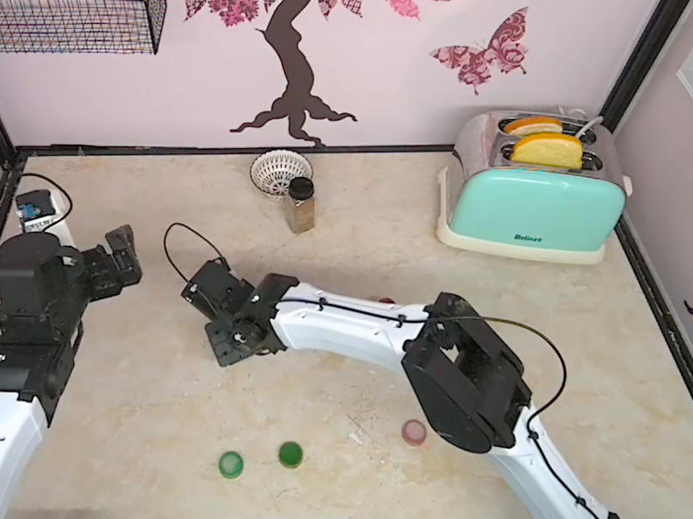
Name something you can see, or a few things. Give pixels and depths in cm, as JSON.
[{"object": "orange toast slice back", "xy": [526, 125], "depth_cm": 98.5}, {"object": "yellow toast slice front", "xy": [557, 151], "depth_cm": 95.3}]
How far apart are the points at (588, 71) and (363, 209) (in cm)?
48.9
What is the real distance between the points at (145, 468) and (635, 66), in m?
1.052
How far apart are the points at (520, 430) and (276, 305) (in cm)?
27.5
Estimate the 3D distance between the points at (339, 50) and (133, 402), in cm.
68.8
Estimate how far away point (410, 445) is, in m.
0.866
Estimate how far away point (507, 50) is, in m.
1.116
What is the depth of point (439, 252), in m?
1.078
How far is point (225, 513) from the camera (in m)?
0.815
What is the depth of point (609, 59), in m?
1.126
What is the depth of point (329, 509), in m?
0.815
